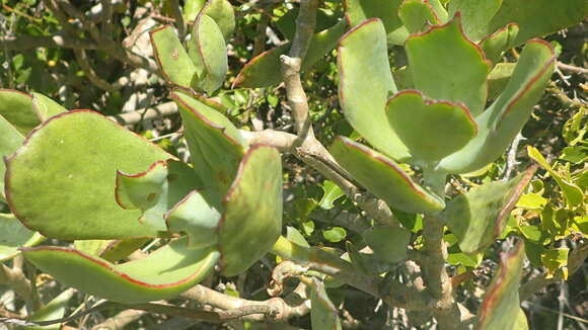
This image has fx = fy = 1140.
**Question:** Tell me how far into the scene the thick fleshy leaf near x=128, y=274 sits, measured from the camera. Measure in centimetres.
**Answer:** about 56.5 centimeters

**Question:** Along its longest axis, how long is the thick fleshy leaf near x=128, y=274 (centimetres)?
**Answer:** about 9.0 centimeters

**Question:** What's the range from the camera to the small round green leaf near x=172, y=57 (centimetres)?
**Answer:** about 69.9 centimeters

